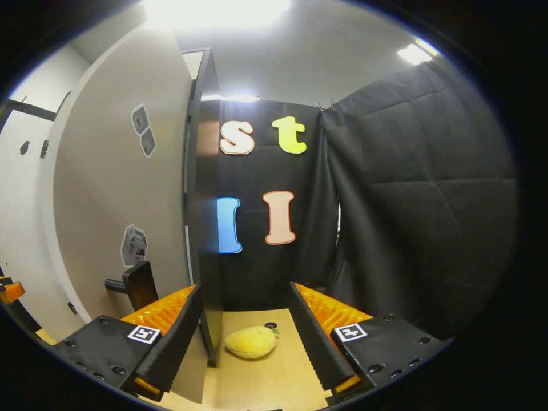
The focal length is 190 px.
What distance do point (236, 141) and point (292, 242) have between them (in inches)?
26.26

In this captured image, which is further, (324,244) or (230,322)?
(324,244)

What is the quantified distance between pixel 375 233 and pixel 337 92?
1029mm

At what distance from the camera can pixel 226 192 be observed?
2.700ft

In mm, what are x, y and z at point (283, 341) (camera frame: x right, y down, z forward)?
(72, 607, 525)

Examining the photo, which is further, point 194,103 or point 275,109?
point 275,109

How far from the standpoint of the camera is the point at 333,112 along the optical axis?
925 millimetres

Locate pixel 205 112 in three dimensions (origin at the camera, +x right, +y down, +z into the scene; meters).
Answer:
(-0.134, -0.223, 0.313)

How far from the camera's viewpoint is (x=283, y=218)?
3.039 feet

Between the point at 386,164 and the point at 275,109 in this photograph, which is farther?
the point at 275,109

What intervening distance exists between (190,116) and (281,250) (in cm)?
81.8

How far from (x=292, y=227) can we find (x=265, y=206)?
19.2 cm

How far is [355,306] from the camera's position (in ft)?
2.279

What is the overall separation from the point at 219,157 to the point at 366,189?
70.1 centimetres

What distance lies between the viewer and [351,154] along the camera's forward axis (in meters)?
0.800

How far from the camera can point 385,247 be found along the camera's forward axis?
24.17 inches

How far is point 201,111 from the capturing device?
0.277 meters

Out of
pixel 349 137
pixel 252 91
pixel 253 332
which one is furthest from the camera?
pixel 252 91

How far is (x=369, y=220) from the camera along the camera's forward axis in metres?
0.711

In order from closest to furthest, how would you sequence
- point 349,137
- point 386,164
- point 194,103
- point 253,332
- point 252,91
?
point 194,103 < point 253,332 < point 386,164 < point 349,137 < point 252,91

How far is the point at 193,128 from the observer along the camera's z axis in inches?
10.28

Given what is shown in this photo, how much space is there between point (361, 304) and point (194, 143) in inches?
36.73

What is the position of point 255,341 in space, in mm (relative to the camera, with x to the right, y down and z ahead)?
(-34, 501, 429)
